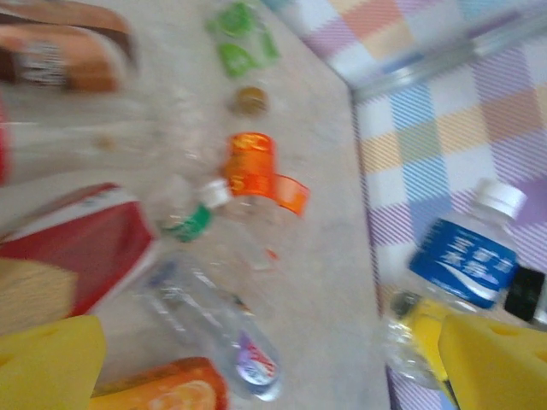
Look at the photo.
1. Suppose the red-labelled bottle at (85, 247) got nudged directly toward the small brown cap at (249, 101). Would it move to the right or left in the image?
right
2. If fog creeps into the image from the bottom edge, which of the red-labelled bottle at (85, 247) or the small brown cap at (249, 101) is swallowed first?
the red-labelled bottle
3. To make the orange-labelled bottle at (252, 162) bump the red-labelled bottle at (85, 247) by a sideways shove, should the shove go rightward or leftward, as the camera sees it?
leftward
